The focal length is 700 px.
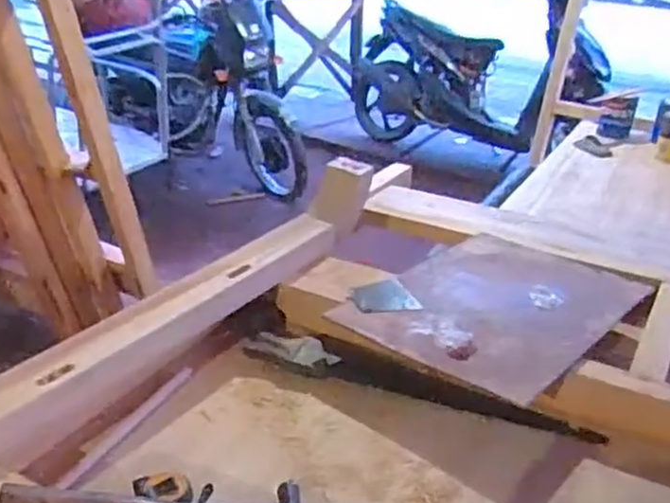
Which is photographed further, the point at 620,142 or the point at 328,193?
the point at 620,142

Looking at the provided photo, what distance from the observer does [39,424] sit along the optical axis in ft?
2.77

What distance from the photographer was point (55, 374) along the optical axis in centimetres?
86.4

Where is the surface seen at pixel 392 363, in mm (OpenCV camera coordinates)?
(84, 165, 1009)

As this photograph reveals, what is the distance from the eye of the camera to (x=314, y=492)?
0.84 metres

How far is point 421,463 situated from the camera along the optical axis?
874mm

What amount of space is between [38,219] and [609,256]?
1.64 meters

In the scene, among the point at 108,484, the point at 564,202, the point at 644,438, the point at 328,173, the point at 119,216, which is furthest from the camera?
the point at 119,216

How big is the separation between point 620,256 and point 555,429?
1.484 ft

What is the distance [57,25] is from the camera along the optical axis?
1.86m

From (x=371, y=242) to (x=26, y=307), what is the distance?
1.33 metres

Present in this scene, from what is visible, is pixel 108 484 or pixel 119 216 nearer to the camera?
pixel 108 484

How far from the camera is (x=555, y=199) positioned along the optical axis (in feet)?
5.48

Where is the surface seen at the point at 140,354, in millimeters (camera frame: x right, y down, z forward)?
(-271, 146, 972)

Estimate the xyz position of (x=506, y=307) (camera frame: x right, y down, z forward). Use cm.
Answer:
(26.8, 8.9, 108.1)

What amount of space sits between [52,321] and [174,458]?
155.7cm

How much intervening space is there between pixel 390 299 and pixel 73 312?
154.4cm

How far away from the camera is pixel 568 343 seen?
986 millimetres

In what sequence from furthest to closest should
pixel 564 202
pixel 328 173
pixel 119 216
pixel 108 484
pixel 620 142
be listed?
1. pixel 119 216
2. pixel 620 142
3. pixel 564 202
4. pixel 328 173
5. pixel 108 484

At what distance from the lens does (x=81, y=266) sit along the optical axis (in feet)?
7.46

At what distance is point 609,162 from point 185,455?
139.8 centimetres

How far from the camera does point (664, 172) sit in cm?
176.8

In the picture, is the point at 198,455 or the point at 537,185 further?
the point at 537,185
